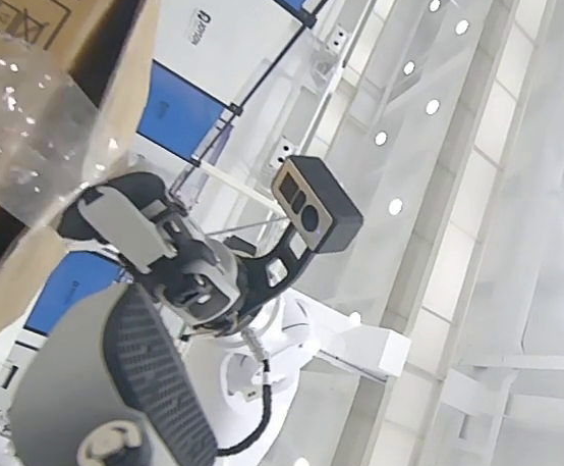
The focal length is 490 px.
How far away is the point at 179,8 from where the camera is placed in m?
3.61

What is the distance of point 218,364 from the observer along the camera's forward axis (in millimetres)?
397

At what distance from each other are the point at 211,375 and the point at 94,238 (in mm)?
164

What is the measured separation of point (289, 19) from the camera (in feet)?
10.56

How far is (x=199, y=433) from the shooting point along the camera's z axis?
103 mm

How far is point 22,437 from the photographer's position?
0.09 meters

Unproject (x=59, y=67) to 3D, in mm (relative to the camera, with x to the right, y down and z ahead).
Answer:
(-83, -61, 212)

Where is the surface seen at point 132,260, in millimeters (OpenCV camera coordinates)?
(-81, 16, 292)

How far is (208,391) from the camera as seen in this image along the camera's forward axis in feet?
1.32

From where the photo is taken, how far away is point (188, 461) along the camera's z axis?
3.61 inches

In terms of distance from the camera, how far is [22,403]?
89 mm

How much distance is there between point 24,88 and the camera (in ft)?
0.66

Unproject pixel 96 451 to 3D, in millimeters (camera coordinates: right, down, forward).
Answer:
(-29, 34, 79)
